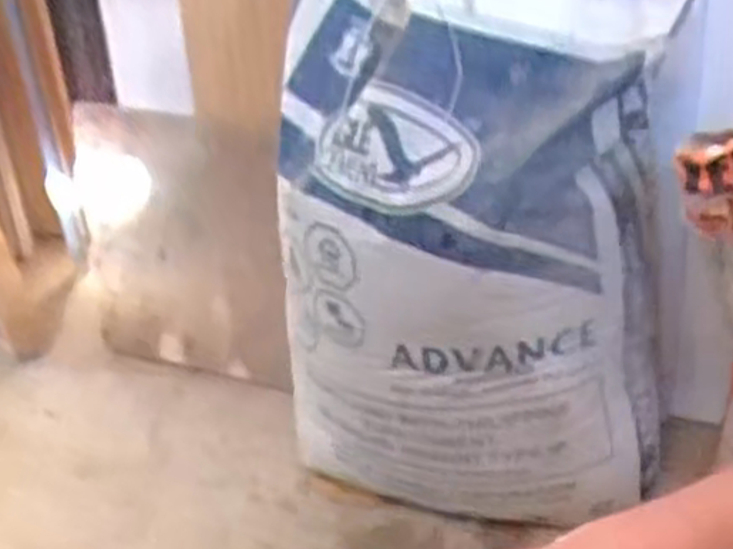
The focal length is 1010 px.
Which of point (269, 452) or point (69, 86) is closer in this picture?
point (269, 452)

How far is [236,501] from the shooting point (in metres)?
1.05

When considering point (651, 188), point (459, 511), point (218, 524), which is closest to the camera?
point (651, 188)

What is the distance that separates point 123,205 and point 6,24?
453 mm

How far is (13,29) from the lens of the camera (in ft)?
5.09

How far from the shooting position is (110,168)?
125.1 centimetres

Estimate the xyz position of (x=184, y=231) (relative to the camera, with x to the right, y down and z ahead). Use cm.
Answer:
(-20.5, -4.8, 118.9)

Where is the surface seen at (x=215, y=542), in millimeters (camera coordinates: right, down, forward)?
(-149, 268, 1010)

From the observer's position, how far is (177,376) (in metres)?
1.26

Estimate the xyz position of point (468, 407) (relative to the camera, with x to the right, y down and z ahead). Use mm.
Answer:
(87, 113, 843)

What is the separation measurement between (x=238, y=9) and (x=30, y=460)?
0.58 meters

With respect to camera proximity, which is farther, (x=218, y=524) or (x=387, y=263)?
(x=218, y=524)

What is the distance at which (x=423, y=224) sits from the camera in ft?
2.49

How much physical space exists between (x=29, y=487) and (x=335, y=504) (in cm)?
34.6

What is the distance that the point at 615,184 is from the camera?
78.6cm

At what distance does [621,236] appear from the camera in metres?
0.81

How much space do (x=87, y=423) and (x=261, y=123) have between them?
1.331 ft

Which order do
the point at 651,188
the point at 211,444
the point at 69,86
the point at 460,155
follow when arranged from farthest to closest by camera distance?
the point at 69,86 > the point at 211,444 > the point at 651,188 > the point at 460,155

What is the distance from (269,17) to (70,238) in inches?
21.90

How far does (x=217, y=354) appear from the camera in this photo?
1.24 meters

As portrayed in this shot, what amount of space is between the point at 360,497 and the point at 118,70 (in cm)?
82.8

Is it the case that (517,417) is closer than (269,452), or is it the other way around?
(517,417)

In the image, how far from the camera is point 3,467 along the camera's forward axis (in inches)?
45.58
